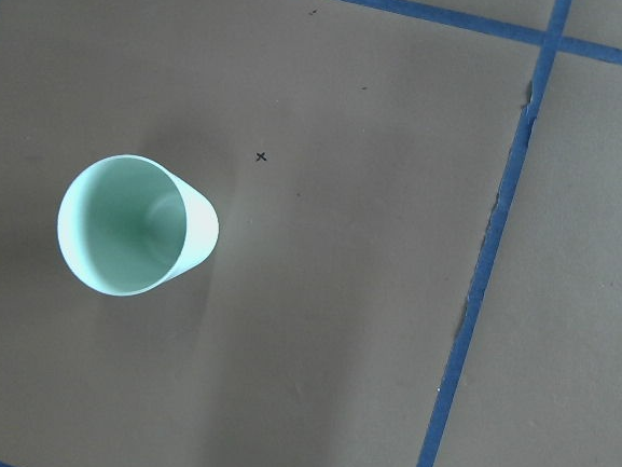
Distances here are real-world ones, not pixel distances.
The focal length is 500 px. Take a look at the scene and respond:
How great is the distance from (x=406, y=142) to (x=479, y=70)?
0.219ft

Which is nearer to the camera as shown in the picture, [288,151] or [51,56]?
[288,151]

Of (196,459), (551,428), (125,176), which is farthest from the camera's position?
(196,459)

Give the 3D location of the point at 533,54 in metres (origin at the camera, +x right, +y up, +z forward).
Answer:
(0.146, 0.118, 0.325)

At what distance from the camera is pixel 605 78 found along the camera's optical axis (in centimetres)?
31.9

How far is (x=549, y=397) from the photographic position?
32.1cm

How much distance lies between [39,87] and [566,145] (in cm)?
37.4

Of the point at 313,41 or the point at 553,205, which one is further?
the point at 313,41

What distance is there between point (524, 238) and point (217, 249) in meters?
0.207

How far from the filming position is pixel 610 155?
31.8cm

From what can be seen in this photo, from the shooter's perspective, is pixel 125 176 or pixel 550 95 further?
pixel 550 95

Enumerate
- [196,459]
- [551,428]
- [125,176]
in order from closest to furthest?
[125,176] < [551,428] < [196,459]

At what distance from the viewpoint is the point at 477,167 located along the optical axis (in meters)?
0.328

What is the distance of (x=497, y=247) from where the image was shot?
0.326 metres

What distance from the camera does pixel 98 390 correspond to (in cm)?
36.0

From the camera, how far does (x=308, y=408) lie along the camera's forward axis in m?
0.341

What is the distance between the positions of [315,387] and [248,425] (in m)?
0.054

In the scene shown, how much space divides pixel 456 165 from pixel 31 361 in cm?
33.4

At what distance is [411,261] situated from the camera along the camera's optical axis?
33.3 cm

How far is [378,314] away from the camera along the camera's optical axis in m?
0.336

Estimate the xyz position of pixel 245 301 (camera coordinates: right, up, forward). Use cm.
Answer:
(-4.6, -4.7, 34.8)

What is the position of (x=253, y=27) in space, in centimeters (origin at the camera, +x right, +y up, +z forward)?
(-4.0, 14.5, 34.9)

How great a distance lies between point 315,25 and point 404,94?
3.11 inches
